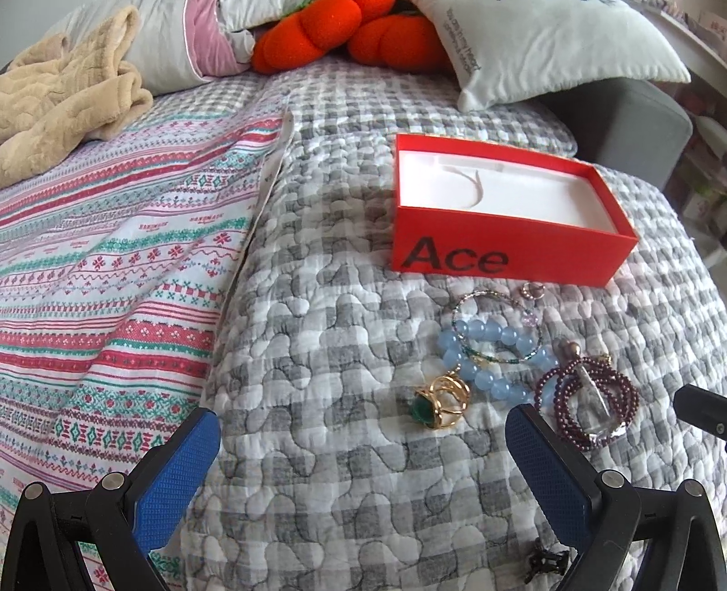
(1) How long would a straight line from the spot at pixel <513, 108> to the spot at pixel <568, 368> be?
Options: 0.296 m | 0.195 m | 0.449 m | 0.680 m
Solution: 0.449 m
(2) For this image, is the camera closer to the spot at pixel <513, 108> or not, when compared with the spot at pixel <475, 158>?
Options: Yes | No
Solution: No
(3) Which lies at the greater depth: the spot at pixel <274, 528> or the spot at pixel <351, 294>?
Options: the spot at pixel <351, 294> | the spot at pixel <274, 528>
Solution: the spot at pixel <351, 294>
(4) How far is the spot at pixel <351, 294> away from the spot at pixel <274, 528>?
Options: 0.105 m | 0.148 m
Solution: 0.148 m
